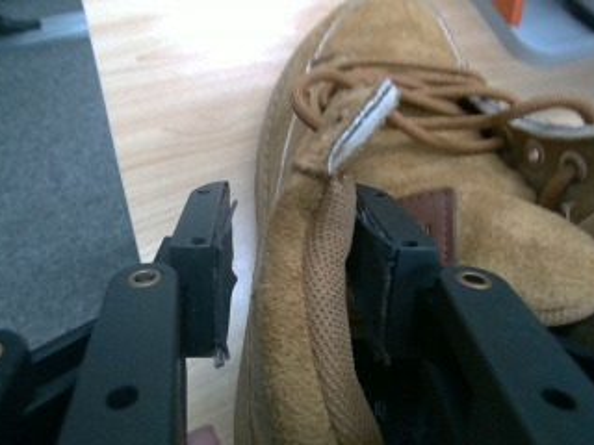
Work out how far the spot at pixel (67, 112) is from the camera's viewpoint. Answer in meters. 0.95
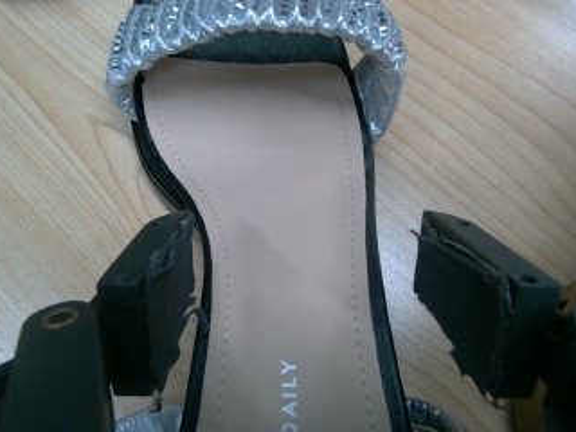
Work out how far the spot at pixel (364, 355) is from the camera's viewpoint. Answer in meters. 0.09
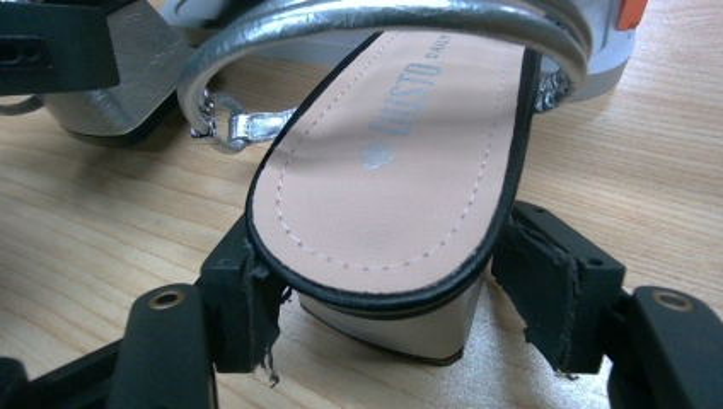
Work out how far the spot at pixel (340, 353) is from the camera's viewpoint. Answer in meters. 0.11
